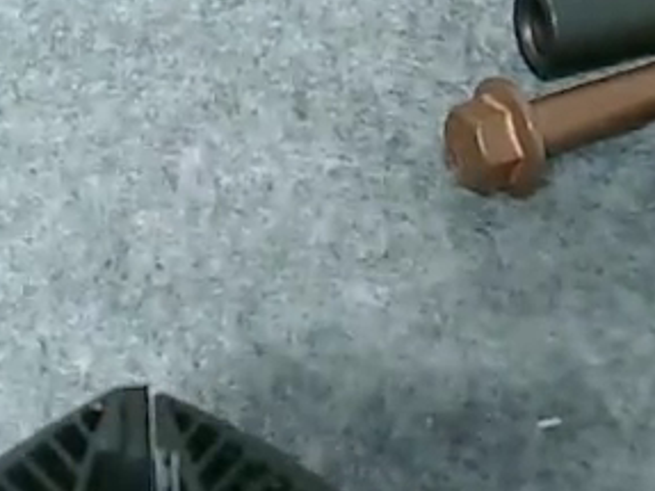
- farther target (the bolt located at (642, 99), the point at (275, 455)): bolt located at (642, 99)
- depth at the point at (475, 90) (inches): 7.2
- the point at (386, 161) depth from viewpoint (inches): 7.4
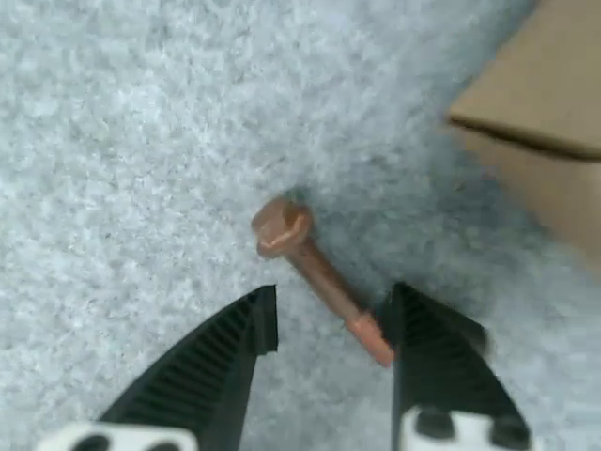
- farther target (the copper bolt located at (302, 256), the point at (115, 379)): point at (115, 379)
- depth at the point at (310, 131) (inches): 5.1
- the point at (527, 37) depth from viewpoint (inches): 4.4
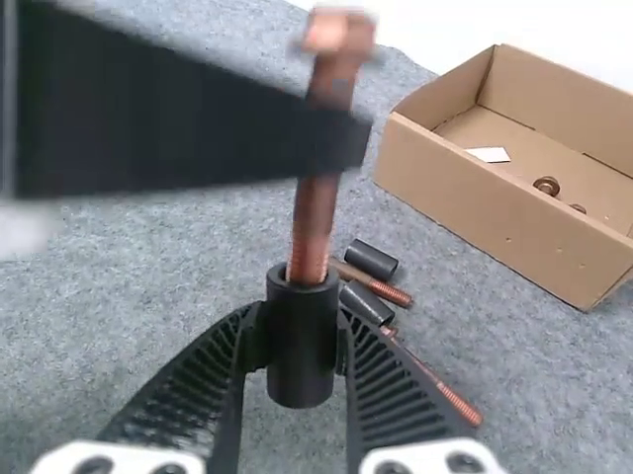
- farther target (the point at (488, 221), the black sleeve located at (299, 346)): point at (488, 221)
- depth at the point at (189, 285) (inches): 11.6
- the point at (514, 372) depth from viewpoint (inches): 10.9
